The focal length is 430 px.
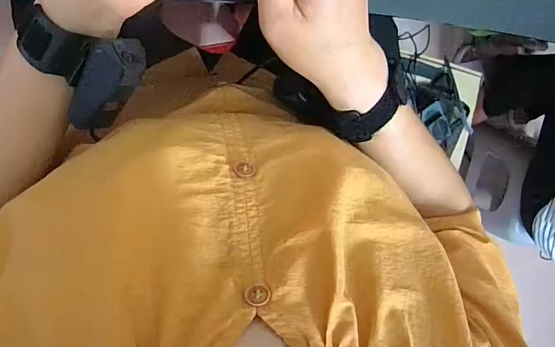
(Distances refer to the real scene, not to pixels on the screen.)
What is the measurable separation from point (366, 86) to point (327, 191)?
3.25 inches

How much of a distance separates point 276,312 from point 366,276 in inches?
2.18

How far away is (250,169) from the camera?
26.2 centimetres

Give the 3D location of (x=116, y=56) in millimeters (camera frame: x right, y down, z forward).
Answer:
(-93, -67, 229)

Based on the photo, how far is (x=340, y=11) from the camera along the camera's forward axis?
24.3 cm

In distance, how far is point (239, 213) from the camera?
246mm

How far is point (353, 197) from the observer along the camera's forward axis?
10.35 inches

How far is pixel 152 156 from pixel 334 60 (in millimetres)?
129

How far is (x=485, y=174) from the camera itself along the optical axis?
3.660 feet

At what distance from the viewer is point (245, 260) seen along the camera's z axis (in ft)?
0.763

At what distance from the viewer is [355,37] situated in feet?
0.867

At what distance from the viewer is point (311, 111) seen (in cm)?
33.8

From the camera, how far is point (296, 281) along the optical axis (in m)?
0.225

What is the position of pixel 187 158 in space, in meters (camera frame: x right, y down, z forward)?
(-0.054, -0.009, 0.253)

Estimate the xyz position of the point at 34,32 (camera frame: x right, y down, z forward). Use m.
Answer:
(-0.149, -0.085, 0.225)
